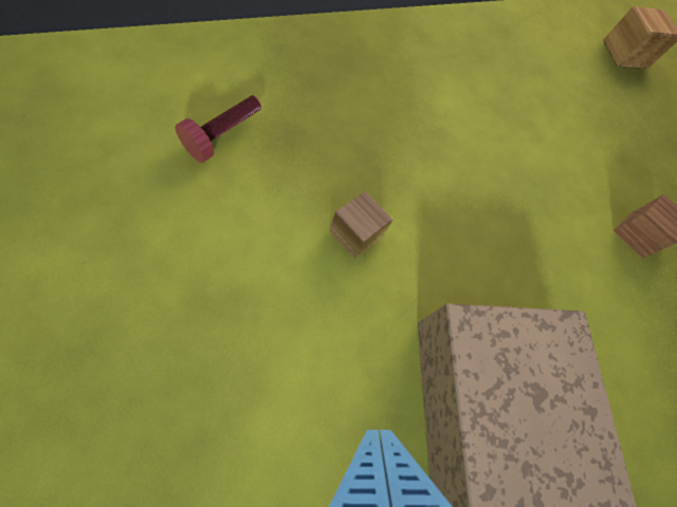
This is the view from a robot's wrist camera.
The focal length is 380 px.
shift to point the gripper at the block at pixel (651, 227) (cm) ... 17.6 right, then 6.0 up
shift to point the gripper at the cube at pixel (641, 37) (cm) ... 22.5 right, then 20.1 up
shift to point the gripper at the bolt (cm) ... 9.2 left, then 11.3 up
shift to point the gripper at the block at pixel (360, 224) (cm) ... 0.6 left, then 6.7 up
shift to point the gripper at pixel (138, 158) (cm) ... 13.3 left, then 10.1 up
shift to point the gripper at pixel (131, 154) (cm) ... 13.7 left, then 10.3 up
sideways offset of the box at pixel (518, 410) from fingertips (cm) ... 6.0 right
